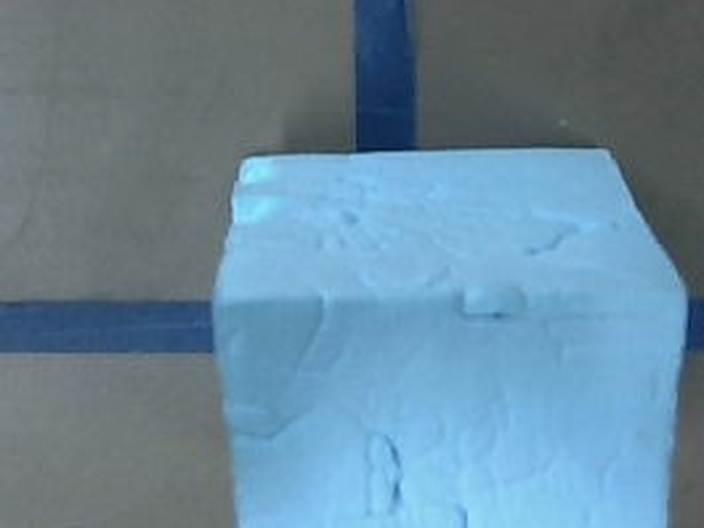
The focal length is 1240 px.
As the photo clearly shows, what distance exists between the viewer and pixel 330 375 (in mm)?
154

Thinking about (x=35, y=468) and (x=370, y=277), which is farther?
(x=35, y=468)

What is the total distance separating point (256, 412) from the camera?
0.155 meters

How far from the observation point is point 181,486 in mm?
227

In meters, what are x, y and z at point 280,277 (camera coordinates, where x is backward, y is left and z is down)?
(-0.156, 0.009, 0.002)

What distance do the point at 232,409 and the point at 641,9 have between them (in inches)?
3.61

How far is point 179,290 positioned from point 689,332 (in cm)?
8.7

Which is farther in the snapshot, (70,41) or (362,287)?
(70,41)

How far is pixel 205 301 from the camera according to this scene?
0.213 m

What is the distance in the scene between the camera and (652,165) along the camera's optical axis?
20.2 cm

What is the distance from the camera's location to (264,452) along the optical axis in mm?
157

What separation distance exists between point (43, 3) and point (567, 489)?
0.108 metres

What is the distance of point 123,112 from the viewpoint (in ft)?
0.655

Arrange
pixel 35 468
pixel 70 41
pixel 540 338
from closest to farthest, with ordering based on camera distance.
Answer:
1. pixel 540 338
2. pixel 70 41
3. pixel 35 468

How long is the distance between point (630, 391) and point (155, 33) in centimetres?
9.3

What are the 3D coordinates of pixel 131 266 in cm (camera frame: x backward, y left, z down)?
(-21.0, 3.7, 0.0)

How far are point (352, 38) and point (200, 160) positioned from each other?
32 mm

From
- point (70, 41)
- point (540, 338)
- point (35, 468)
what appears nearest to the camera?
point (540, 338)

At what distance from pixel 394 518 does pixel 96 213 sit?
0.077 metres

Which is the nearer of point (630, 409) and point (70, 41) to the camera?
point (630, 409)

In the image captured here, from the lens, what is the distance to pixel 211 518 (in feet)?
0.755

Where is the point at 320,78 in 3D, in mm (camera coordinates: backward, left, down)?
(-197, 5, -30)

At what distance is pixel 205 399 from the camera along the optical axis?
0.220 metres
